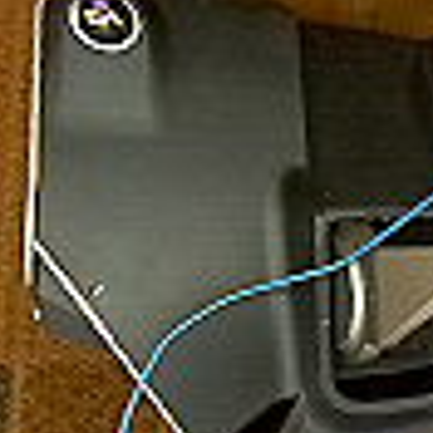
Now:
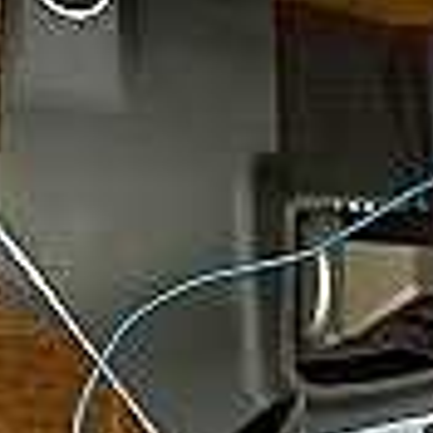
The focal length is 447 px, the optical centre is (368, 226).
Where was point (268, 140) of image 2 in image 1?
[296, 155]
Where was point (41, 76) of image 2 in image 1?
[81, 107]
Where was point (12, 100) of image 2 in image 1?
[54, 132]
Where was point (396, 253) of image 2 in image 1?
[429, 257]
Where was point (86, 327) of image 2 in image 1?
[126, 347]
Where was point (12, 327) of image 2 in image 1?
[61, 353]
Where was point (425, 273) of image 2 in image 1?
out of view
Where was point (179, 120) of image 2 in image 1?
[210, 141]
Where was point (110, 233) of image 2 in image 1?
[147, 254]
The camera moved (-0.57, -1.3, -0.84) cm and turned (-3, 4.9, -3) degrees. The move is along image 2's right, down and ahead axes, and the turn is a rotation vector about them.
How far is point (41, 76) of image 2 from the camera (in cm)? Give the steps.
Same point in image 1: (81, 107)
Lens distortion: small
Corrected for the turn = (81, 107) rotated by (3, -4.9, 3) degrees = (26, 56)
Parallax in y = 56 - 76 = -20 px
Pixels from centre = 56 - 226 = -170 px
Depth = (focal length * move down - pixels from centre * move ahead) / parallax = (447 * (-1.3) - (-170) * (-0.84)) / (-20) = (-581.1 - 142.8) / (-20) = -723.9 / (-20) = 36.2 cm
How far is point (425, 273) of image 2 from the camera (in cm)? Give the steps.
Same point in image 1: out of view, so can't triangulate
Estimated depth ≈ 28.3 cm
